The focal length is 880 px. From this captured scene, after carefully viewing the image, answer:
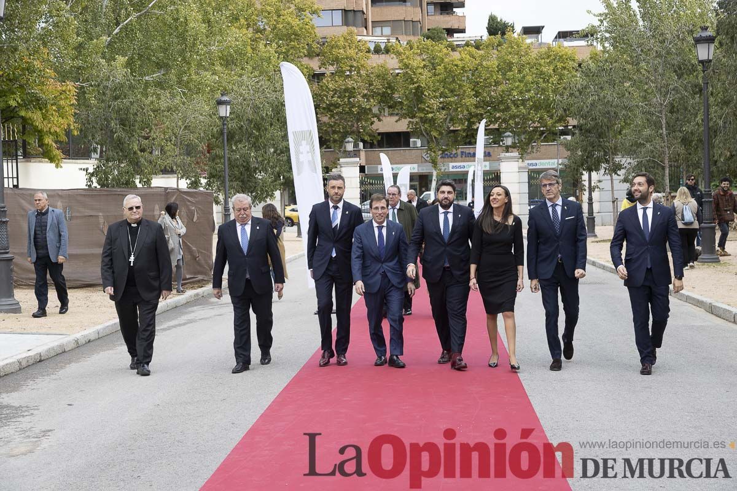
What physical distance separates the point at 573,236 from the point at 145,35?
35.3 meters

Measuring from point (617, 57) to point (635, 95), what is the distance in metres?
2.82

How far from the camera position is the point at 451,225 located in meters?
8.85

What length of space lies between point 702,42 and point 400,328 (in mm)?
13815

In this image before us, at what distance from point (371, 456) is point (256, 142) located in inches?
1028

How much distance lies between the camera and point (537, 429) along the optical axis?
638cm

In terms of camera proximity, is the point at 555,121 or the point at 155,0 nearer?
the point at 155,0

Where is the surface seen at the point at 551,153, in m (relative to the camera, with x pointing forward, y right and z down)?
(74.19, 15.44, -7.76)

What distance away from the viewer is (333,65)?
69.3 m

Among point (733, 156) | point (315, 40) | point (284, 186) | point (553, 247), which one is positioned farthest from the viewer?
point (315, 40)

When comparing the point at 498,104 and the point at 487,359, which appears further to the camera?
the point at 498,104

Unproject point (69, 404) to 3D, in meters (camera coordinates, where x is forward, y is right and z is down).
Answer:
(7.86, -2.68, 1.42)

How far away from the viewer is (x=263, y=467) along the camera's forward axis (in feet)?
18.5

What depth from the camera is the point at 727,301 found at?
44.2 feet

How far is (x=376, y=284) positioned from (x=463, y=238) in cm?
100

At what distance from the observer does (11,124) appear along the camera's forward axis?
1072 inches

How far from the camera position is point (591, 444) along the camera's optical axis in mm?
5949

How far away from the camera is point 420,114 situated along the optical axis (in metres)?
67.4

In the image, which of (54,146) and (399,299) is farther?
(54,146)

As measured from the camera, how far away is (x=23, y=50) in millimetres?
19516

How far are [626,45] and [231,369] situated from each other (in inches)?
965

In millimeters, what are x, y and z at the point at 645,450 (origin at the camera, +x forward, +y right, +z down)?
(5785, 1823, 1350)

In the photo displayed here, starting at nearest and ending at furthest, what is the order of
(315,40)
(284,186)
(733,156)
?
(733,156) < (284,186) < (315,40)
